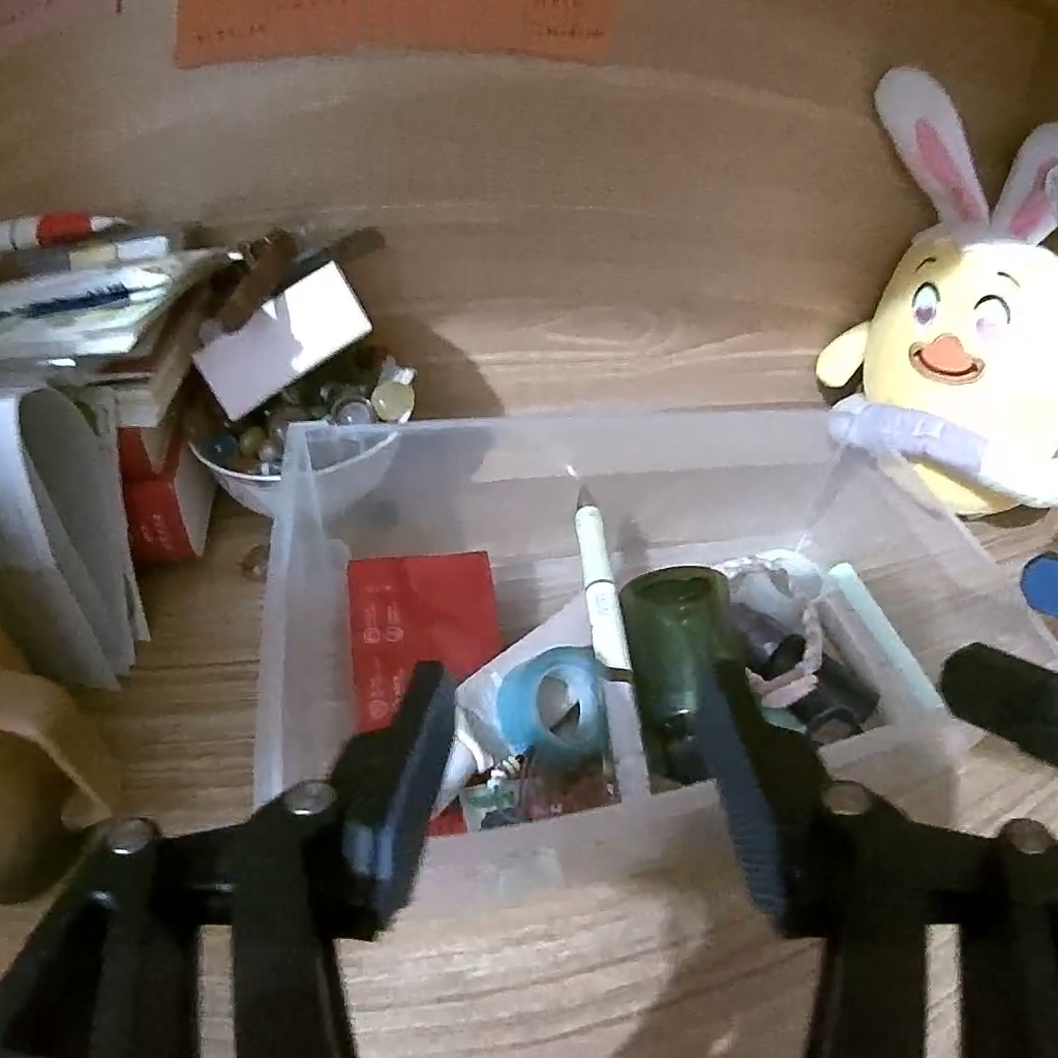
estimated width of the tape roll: 3.5 cm
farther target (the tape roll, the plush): The plush
